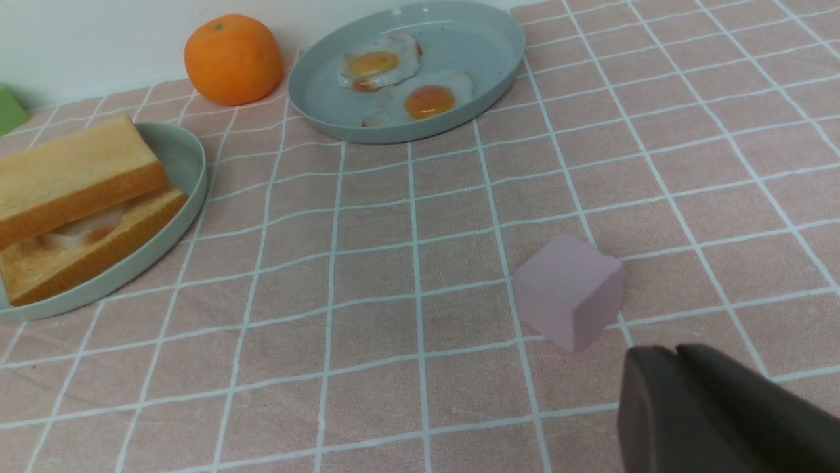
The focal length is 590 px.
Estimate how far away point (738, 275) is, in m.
0.283
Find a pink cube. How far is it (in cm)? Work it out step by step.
Pixel: (569, 278)
Edge pixels: (528, 260), (613, 320)
Apparent size = √((613 − 528)² + (320 − 260)²) = 104 px
Real size ≈ 4.9 cm
Depth = focal length × real size / apparent size = 590 × 4.9 / 104 = 27.8 cm
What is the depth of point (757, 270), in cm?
28.2
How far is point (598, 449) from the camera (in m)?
0.238
